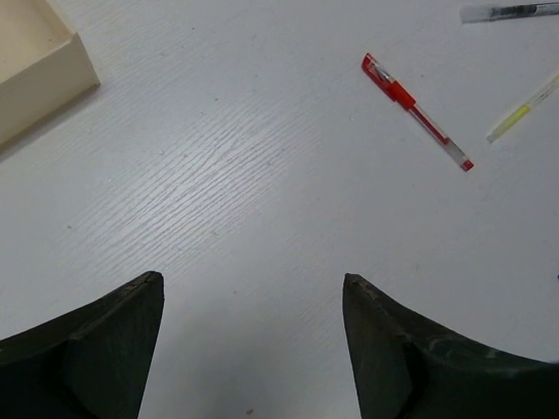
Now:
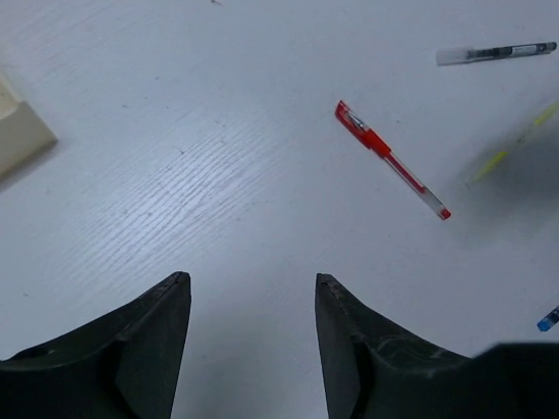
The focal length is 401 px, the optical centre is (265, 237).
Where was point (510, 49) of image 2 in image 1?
[534, 7]
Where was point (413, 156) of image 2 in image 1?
[437, 109]
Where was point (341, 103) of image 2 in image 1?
[368, 56]
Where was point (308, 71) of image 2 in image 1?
[336, 26]
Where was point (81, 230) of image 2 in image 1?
[122, 169]
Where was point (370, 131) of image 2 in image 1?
[395, 82]
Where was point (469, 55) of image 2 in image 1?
[494, 12]
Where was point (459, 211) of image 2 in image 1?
[482, 162]
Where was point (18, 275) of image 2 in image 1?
[63, 209]
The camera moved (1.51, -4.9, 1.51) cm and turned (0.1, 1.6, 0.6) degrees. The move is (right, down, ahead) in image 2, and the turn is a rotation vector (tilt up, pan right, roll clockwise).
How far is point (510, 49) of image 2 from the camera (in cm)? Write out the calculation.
Match in image 1: (534, 7)
Lens distortion: small
With the camera's turn undone = (534, 7) rotated by (-0.1, -1.6, -0.6) degrees = (515, 9)
Parallax in y = 9 - 49 = -40 px
Pixels from centre = 9 - 237 = -228 px
Depth = (focal length × move down - pixels from centre × move ahead) / parallax = (401 × (-4.9) - (-228) × 1.51) / (-40) = (-1964.9 - (-344.28)) / (-40) = -1620.62 / (-40) = 40.5 cm
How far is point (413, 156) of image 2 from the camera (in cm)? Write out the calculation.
Match in image 1: (437, 109)
Lens distortion: small
With the camera's turn undone = (437, 109) rotated by (-0.1, -1.6, -0.6) degrees = (422, 110)
Parallax in y = 110 - 156 = -46 px
Pixels from centre = 110 - 237 = -127 px
Depth = (focal length × move down - pixels from centre × move ahead) / parallax = (401 × (-4.9) - (-127) × 1.51) / (-46) = (-1964.9 - (-191.77)) / (-46) = -1773.13 / (-46) = 38.5 cm
